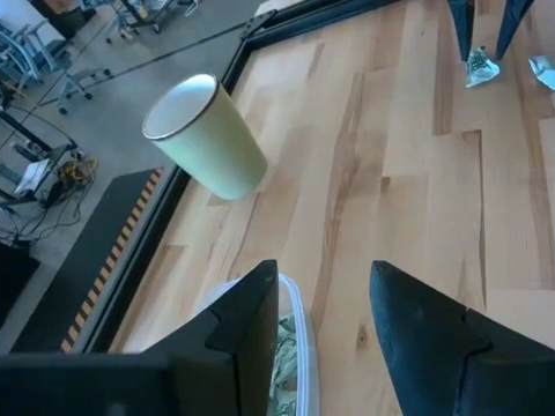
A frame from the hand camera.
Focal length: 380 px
### how much to move the arm left or right and up or down so it lines up with the taller beige cup at (197, 128)
1. 102 mm to the right; 7 mm up
2. 102 mm to the left; 7 mm up
2

### Still short of the taller beige cup at (197, 128) after the jaws advance 200 mm straight ahead?
1. Yes
2. No
1

